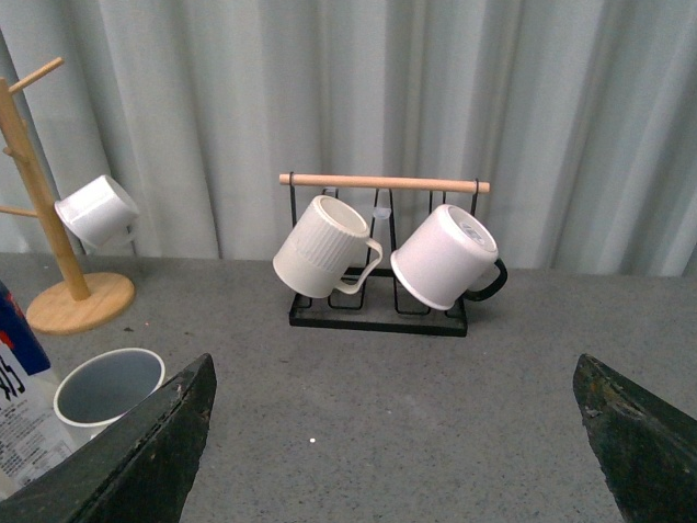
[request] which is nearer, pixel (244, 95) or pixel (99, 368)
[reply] pixel (99, 368)
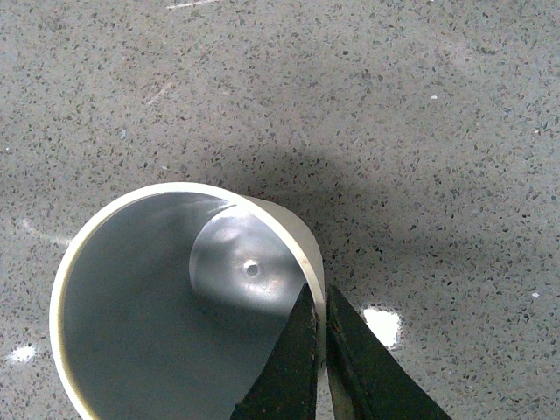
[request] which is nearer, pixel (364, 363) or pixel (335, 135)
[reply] pixel (364, 363)
